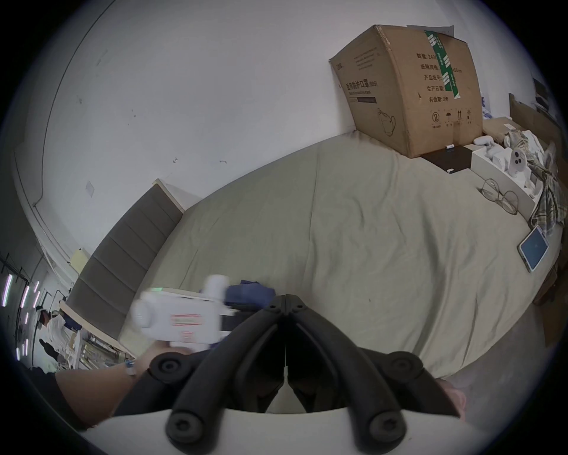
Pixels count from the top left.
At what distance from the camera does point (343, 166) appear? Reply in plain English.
It's 24.3 inches away.

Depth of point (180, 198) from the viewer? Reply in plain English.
49.7 inches, roughly.

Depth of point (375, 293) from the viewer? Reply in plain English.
The camera is 10.1 inches from point (375, 293).

